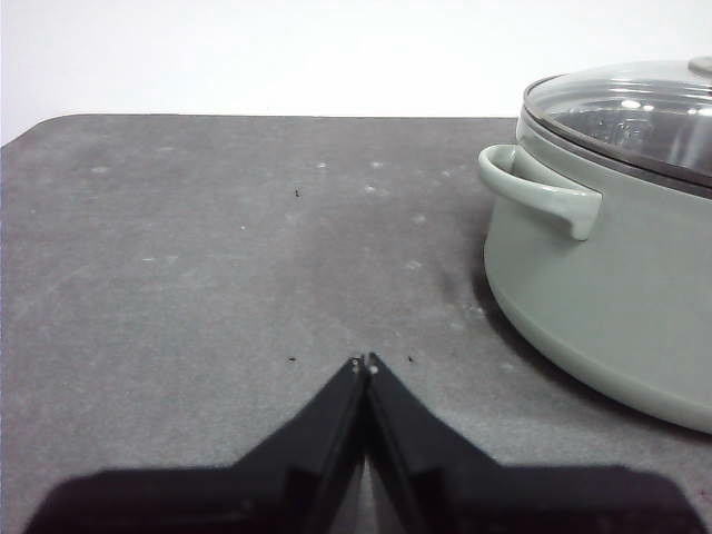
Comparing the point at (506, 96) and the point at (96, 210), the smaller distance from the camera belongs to the point at (96, 210).
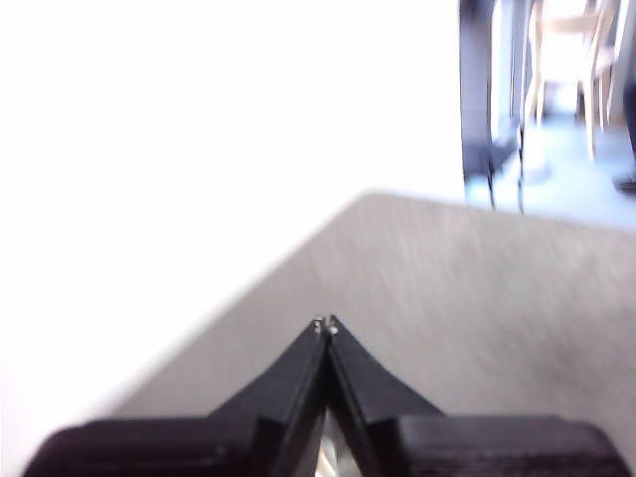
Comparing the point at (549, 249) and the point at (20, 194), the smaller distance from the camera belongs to the point at (20, 194).
